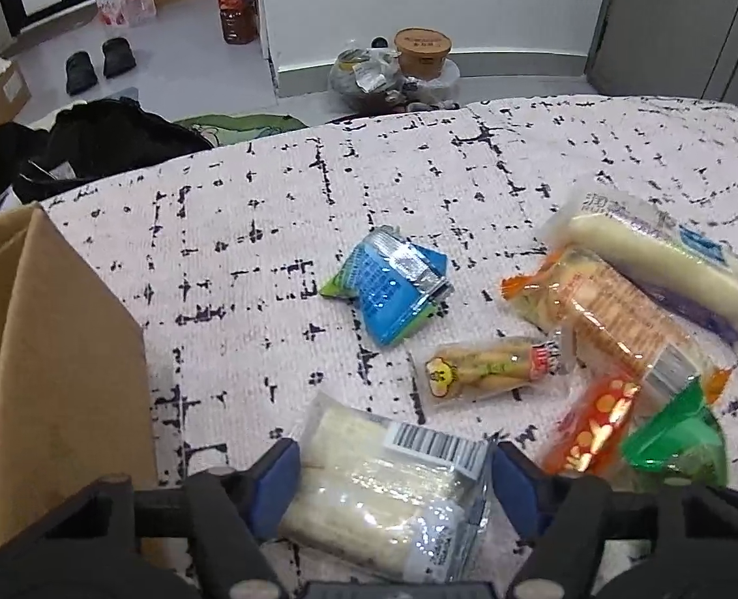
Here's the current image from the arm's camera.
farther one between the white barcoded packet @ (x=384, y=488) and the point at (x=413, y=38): the point at (x=413, y=38)
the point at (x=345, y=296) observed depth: 212 millimetres
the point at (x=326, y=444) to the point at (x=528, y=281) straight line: 109 millimetres
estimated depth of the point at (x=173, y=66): 1362 millimetres
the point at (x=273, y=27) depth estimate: 1098 millimetres
